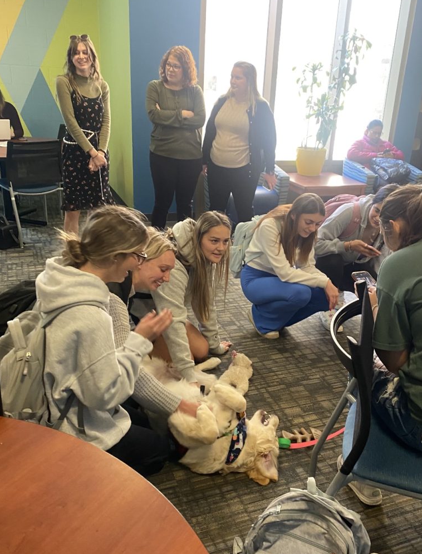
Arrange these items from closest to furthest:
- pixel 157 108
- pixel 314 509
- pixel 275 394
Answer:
pixel 314 509
pixel 275 394
pixel 157 108

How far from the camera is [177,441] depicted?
1721mm

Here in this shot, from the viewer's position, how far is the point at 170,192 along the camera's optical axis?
374 centimetres

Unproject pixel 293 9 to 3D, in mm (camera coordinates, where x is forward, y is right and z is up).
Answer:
(4865, 826, 2687)

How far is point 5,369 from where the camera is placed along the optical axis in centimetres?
126

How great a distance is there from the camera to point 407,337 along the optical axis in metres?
1.30

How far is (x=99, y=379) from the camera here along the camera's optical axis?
1.26m

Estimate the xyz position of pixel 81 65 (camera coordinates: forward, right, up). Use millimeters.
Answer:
(3232, -856, 1396)

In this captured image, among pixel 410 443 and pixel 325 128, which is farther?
pixel 325 128

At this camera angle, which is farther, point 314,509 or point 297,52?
point 297,52

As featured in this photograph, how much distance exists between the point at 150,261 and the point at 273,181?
2.27m

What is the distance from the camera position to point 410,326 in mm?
1292

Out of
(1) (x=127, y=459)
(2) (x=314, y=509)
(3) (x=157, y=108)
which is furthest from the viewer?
(3) (x=157, y=108)

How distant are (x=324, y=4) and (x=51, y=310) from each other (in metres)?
5.02

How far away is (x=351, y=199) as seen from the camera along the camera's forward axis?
119 inches

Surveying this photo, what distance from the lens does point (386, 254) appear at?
2.74m

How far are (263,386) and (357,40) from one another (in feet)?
13.5

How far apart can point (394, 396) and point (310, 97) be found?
410 cm

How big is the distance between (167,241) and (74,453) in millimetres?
1128

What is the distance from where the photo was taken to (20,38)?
16.3 feet

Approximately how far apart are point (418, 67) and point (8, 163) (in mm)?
4480

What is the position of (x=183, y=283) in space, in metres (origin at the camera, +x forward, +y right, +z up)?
(2.19, -0.12, -0.03)

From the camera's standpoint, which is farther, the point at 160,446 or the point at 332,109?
the point at 332,109
